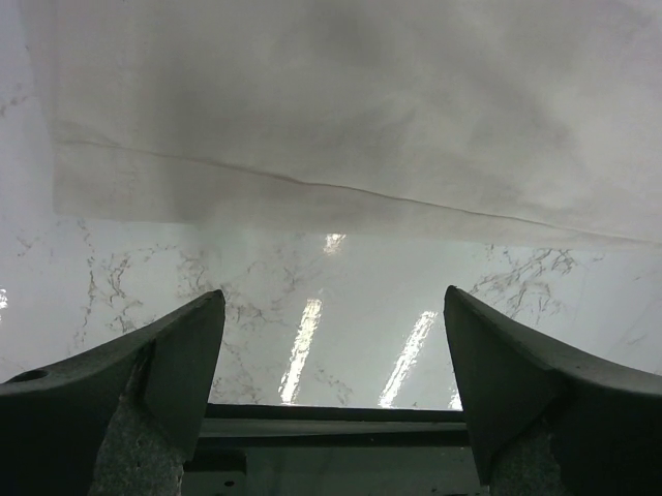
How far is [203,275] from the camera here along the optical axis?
18.6cm

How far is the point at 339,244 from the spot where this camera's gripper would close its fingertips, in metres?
0.046

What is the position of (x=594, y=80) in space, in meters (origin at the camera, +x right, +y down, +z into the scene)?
(0.107, -0.070, 0.166)

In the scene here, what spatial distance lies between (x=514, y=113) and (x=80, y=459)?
0.180 m

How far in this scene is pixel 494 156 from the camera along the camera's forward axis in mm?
178

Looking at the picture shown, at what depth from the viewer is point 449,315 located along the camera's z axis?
144 mm

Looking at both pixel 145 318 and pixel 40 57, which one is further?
pixel 145 318

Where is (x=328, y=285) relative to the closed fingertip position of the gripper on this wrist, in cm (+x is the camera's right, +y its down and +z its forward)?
(-0.3, -0.1, 5.3)

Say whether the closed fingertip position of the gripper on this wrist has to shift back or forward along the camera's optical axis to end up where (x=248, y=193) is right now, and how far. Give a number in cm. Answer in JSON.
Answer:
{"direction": "forward", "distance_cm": 1.9}

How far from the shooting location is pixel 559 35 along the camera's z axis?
15.4 centimetres

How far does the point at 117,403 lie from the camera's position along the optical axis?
0.253 feet

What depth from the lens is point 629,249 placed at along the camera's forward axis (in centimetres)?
22.4

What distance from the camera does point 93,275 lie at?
17.7 centimetres

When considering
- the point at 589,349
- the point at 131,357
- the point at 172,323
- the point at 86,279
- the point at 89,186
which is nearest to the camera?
the point at 131,357

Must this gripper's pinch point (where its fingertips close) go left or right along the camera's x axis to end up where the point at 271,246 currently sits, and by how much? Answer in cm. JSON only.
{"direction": "left", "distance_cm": 2.8}

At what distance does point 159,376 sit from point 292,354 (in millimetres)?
133

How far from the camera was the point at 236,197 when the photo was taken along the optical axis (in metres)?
0.168

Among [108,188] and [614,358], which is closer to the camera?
[108,188]

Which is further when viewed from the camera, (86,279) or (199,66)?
(86,279)

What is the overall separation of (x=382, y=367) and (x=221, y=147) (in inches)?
6.22

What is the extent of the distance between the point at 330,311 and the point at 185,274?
74 millimetres

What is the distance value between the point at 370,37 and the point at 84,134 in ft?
0.355

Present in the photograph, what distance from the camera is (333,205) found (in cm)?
17.8

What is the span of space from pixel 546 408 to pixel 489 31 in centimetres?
13.4

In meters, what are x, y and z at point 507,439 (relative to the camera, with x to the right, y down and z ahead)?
(0.040, 0.045, 0.095)

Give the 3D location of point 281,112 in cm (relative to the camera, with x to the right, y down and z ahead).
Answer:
(-2.1, -5.2, 15.2)

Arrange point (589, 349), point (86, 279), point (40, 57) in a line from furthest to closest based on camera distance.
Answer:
1. point (589, 349)
2. point (86, 279)
3. point (40, 57)
